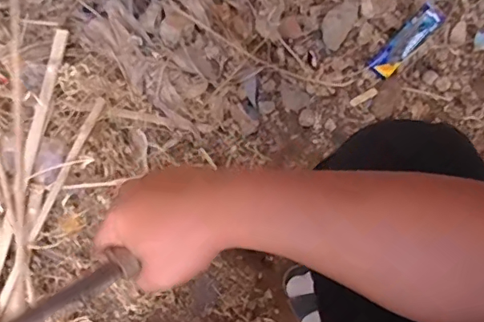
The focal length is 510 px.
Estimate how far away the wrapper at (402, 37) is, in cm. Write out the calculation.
Endpoints: (437, 9), (375, 73)
Real size ≈ 16.9 cm
Apparent size = √((437 - 375)² + (73 - 9)²) = 89 px
Distance from the camera = focal length × real size / apparent size = 510 × 16.9 / 89 = 96.8 cm
